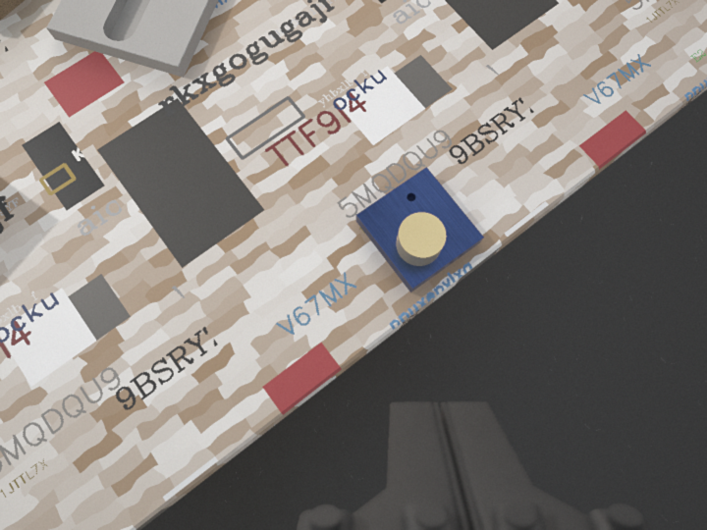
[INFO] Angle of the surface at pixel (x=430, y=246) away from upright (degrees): 90
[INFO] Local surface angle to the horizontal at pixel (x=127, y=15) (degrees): 1
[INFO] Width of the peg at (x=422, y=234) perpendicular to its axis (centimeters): 3
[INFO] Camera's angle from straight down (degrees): 15
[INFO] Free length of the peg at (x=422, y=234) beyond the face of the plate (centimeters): 2
